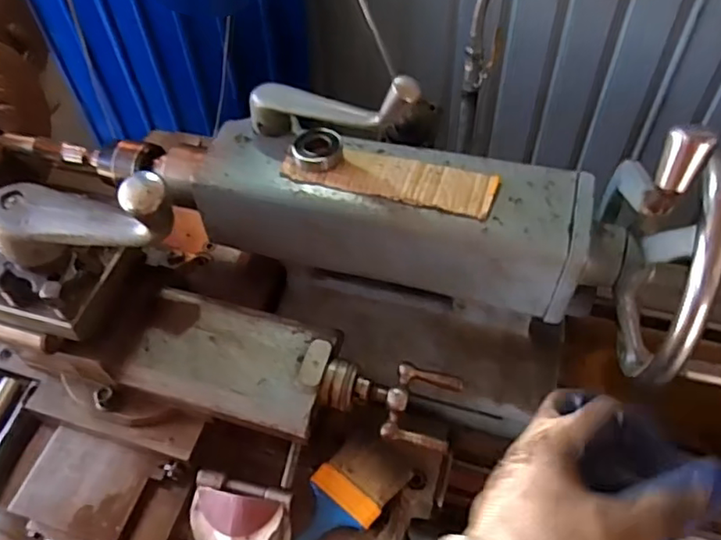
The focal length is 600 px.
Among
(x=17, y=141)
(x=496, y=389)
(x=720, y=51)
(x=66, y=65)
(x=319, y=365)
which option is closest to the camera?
(x=319, y=365)

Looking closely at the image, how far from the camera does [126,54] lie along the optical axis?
63.24 inches

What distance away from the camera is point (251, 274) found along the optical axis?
736 mm

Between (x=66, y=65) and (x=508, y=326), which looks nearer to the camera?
(x=508, y=326)

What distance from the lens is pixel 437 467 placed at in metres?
0.63

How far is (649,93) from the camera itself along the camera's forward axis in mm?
1406

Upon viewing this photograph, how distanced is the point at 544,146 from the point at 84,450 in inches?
52.71

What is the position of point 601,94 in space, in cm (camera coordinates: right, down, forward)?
(56.2, -41.2, 144.7)

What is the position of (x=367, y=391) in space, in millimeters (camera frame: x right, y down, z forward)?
(6, 118, 585)

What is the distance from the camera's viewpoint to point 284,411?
0.56 m

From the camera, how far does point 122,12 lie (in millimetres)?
1501

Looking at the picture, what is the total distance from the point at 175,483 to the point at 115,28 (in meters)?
1.35

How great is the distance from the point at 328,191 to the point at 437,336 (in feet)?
0.71

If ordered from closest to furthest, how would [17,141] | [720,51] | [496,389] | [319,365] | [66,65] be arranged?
[319,365]
[496,389]
[17,141]
[720,51]
[66,65]

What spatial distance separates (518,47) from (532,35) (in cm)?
4.0

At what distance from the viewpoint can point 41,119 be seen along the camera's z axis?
834mm

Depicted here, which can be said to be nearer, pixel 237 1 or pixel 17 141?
pixel 17 141

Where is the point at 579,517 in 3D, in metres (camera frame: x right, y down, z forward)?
(0.105, 0.119, 0.297)

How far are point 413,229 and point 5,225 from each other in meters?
0.36

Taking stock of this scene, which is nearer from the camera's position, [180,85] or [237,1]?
[237,1]

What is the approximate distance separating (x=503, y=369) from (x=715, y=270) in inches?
9.36

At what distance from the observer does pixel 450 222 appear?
56.5 centimetres

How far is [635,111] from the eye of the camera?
144.7 centimetres
